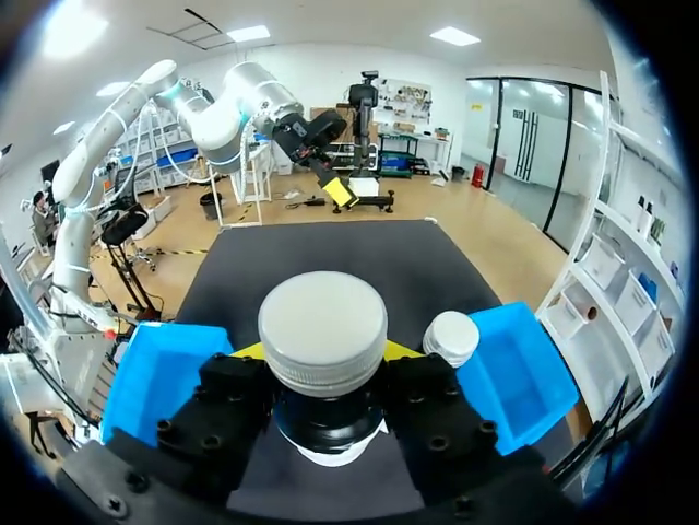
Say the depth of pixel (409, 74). around 312 centimetres
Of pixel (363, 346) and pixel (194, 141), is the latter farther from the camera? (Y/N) Y
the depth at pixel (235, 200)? around 282 centimetres
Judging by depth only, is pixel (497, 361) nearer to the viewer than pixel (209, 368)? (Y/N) N
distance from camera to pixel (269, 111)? around 32 centimetres
